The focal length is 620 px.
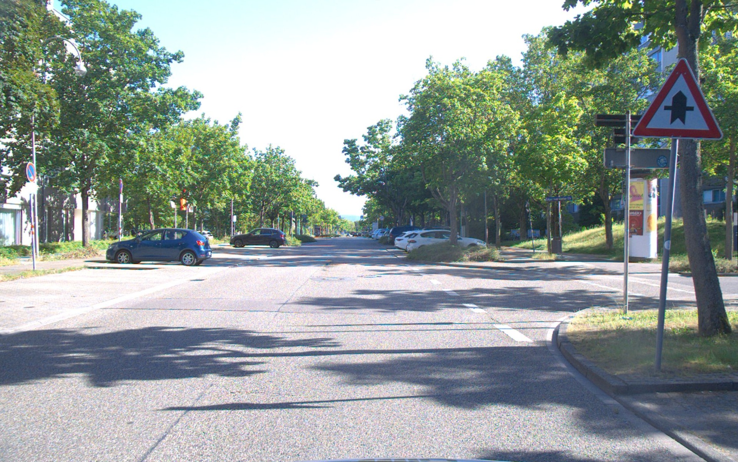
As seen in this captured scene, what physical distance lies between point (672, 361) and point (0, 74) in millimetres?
20017

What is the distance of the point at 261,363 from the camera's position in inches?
280

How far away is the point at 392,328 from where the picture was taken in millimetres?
9624

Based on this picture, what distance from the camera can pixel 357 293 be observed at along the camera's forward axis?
14.5 meters

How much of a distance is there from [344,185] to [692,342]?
193 feet

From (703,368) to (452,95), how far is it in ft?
74.5

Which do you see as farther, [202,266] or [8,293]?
[202,266]

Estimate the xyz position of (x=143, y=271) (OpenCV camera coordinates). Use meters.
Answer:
(-8.10, 1.48, 21.75)

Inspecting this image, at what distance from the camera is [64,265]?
886 inches

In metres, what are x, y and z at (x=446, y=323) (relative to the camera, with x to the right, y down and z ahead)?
(1.16, 1.49, 10.11)

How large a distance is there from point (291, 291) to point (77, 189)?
1449 cm

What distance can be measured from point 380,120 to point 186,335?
5892cm

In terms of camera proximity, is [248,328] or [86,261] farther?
[86,261]

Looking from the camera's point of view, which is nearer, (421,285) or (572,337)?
(572,337)

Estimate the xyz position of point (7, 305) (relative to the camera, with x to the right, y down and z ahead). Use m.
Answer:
(-7.31, 1.47, 12.32)

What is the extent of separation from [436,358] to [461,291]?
826 cm

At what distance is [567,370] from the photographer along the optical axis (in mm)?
6731

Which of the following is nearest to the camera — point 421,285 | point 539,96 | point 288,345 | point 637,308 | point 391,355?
point 391,355

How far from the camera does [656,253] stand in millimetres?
28576

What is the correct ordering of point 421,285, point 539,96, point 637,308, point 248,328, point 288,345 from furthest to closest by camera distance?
1. point 539,96
2. point 421,285
3. point 637,308
4. point 248,328
5. point 288,345

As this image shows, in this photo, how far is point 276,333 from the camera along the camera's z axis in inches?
357

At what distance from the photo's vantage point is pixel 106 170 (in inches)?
1175

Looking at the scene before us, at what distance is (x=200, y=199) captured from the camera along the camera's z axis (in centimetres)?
4436
